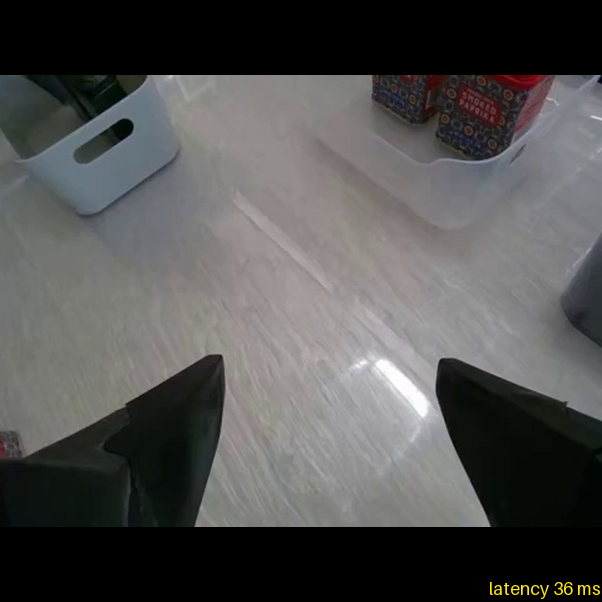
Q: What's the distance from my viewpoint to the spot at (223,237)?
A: Approximately 360 mm
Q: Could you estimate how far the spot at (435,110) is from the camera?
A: Approximately 363 mm
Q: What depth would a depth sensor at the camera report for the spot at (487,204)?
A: Approximately 329 mm
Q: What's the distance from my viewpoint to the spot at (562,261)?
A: Approximately 297 mm
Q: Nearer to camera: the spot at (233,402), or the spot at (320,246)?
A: The spot at (233,402)
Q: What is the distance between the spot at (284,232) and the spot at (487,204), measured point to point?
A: Approximately 168 mm
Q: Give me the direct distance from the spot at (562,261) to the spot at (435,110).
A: Approximately 171 mm
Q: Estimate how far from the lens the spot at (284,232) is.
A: Approximately 351 mm
